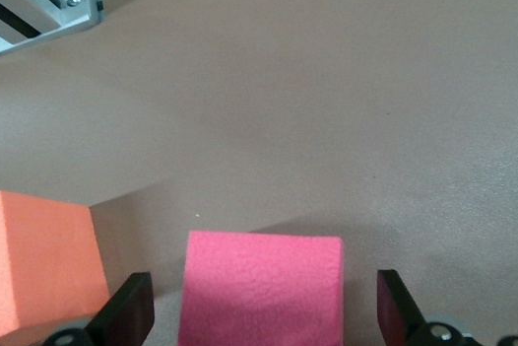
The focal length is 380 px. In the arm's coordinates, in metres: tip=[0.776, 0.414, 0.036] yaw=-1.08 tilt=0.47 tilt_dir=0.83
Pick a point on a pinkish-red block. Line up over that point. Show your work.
Pinkish-red block: pixel (270, 275)
Spot straight below the gripper: (265, 277)
Gap right in the image ≈ 0.007 m
Gap up in the image ≈ 0.002 m
Image right, in the arm's axes = (cos(yaw), sin(yaw)) = (cos(-1.08), sin(-1.08)) = (0.471, -0.882)
Image up, in the arm's axes = (-sin(yaw), cos(yaw)) = (0.882, 0.471)
Move = gap right * image right + gap up * image up = 0.007 * (0.471, -0.882) + 0.002 * (0.882, 0.471) = (0.005, -0.005) m
Target = tip + move = (0.776, 0.414) + (0.005, -0.005) = (0.781, 0.409) m
Distance to move = sqrt(0.005^2 + (-0.005)^2) = 0.007 m
Lined up to begin with (within 0.02 m)? 0.007 < 0.02, so yes
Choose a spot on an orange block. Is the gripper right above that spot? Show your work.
Orange block: pixel (32, 266)
Spot straight below the gripper: (265, 277)
Gap right in the image ≈ -0.107 m
Gap up in the image ≈ 0.006 m
Image right, in the arm's axes = (cos(yaw), sin(yaw)) = (cos(-1.08), sin(-1.08)) = (0.471, -0.882)
Image up, in the arm's axes = (-sin(yaw), cos(yaw)) = (0.882, 0.471)
Move = gap right * image right + gap up * image up = -0.107 * (0.471, -0.882) + 0.006 * (0.882, 0.471) = (-0.045, 0.097) m
Target = tip + move = (0.776, 0.414) + (-0.045, 0.097) = (0.731, 0.511) m
Distance to move = sqrt((-0.045)^2 + 0.097^2) = 0.107 m
Lined up (within 0.02 m)? 0.107 >= 0.02, so no
